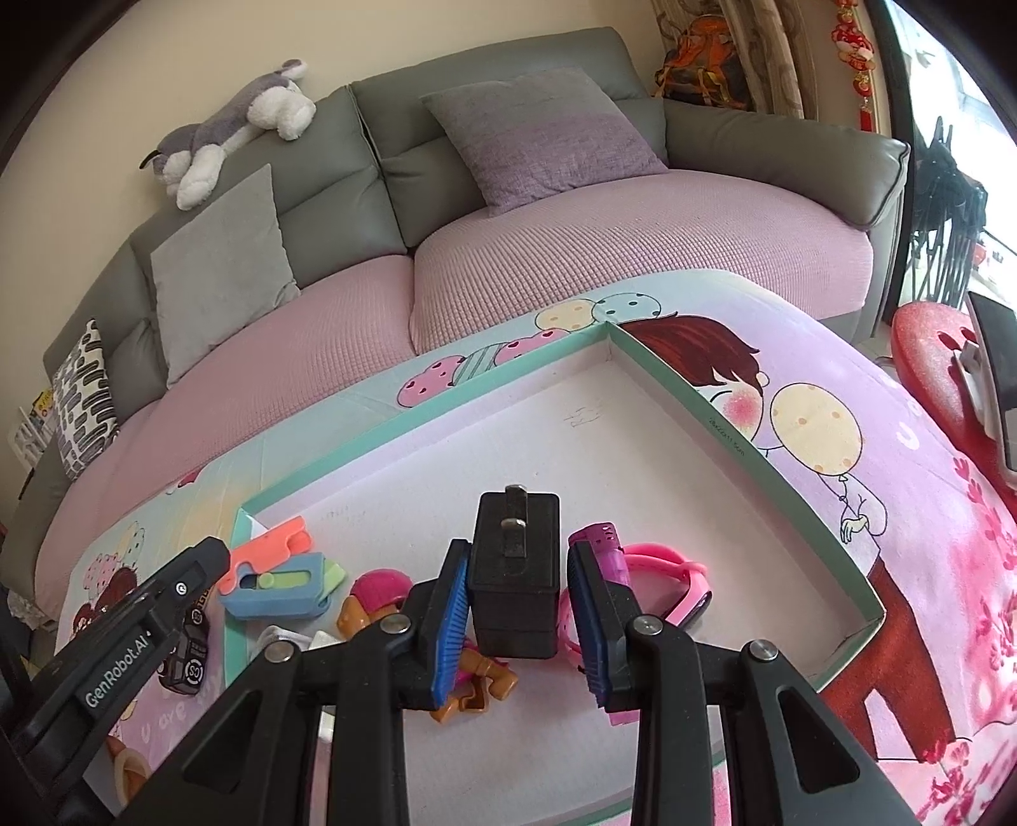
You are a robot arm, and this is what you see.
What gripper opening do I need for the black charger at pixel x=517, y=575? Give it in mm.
about 26 millimeters
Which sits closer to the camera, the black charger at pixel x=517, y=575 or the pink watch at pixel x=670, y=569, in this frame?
the black charger
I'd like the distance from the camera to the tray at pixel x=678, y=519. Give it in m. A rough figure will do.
about 0.17 meters
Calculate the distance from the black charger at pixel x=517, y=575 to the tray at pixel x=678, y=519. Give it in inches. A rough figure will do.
about 4 inches
